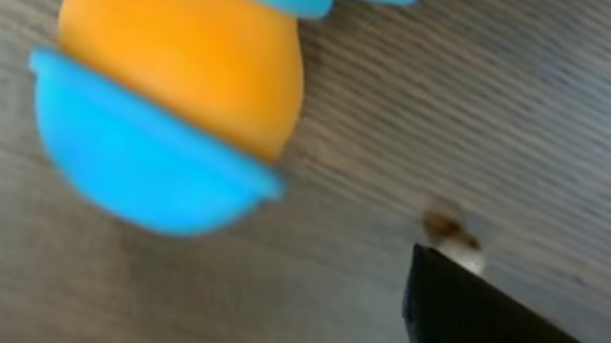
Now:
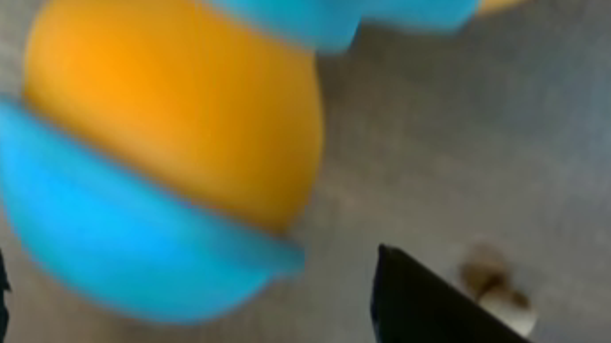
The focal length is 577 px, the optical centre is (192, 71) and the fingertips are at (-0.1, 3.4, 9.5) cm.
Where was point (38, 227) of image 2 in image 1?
[72, 153]
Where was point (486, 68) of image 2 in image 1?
[443, 39]
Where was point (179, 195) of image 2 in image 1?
[190, 125]
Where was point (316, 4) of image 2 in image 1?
out of view
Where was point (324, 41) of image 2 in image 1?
[305, 9]
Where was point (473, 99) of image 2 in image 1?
[433, 65]
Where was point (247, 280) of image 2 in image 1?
[240, 197]
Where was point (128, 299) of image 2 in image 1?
[140, 212]
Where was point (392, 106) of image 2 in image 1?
[362, 68]
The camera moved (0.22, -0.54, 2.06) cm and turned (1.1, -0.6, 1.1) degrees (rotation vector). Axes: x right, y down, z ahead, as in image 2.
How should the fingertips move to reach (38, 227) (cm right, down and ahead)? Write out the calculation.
In image 1: (72, 153)
Lens distortion: small
Corrected for the turn = (72, 153) rotated by (-1.1, 0.6, -1.1) degrees = (80, 166)
Shift in y = 166 - 227 = -61 px
Pixels from centre = 166 - 71 = 95 px
Depth = (focal length * move down - pixels from centre * move ahead) / shift = (577 * (-0.54) - 95 * 2.06) / (-61) = (-311.58 - 195.7) / (-61) = -507.28 / (-61) = 8.3 cm
Right of the camera = (x - centre x) * depth / focal length = (38 - 192) * 8.3 / 577 = -2.2 cm
Down from the camera = (y - centre y) * depth / focal length = (227 - 71) * 8.3 / 577 = 2.2 cm
From the fingertips = (right, down, depth) - fingertips = (-2.2, 2.2, 8.3) - (-0.1, 3.4, 9.5) = (-2.1, -1.2, -1.2) cm
Between the fingers? maybe
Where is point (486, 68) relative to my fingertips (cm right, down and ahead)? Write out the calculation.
In image 1: (443, 39)
Lens distortion: small
Corrected for the turn = (443, 39) rotated by (-1.1, 0.6, -1.1) degrees = (449, 45)
Shift in x = 449 - 486 = -37 px
Pixels from centre = 449 - 192 = 257 px
Depth = (focal length * move right - pixels from centre * move ahead) / shift = (577 * 0.22 - 257 * 2.06) / (-37) = (126.94 - 529.42) / (-37) = -402.48 / (-37) = 10.9 cm
Right of the camera = (x - centre x) * depth / focal length = (486 - 192) * 10.9 / 577 = 5.6 cm
Down from the camera = (y - centre y) * depth / focal length = (68 - 71) * 10.9 / 577 = -0.1 cm
From the fingertips = (right, down, depth) - fingertips = (5.6, -0.1, 10.9) - (-0.1, 3.4, 9.5) = (5.7, -3.5, 1.4) cm
Between the fingers? no
